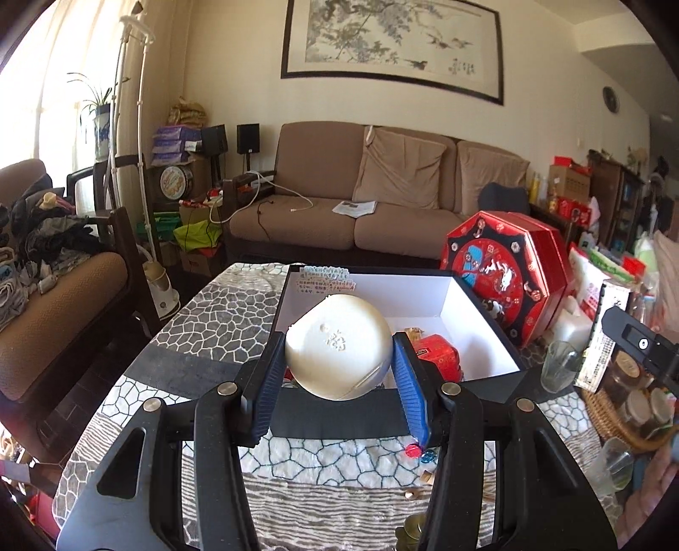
(1) What's the camera depth reading for point (x=542, y=234)?
Solution: 350 millimeters
(2) What's the camera depth reading for point (x=397, y=319)?
Solution: 544 millimeters
(3) What's the camera depth reading for point (x=532, y=176)?
Solution: 1630 millimeters
(4) What's the camera depth reading for point (x=418, y=117)?
Solution: 1578 millimeters
(5) What's the camera depth reading for point (x=209, y=107)?
Solution: 1601 millimeters
(6) What's the camera depth reading for point (x=457, y=340)?
Solution: 469 millimeters
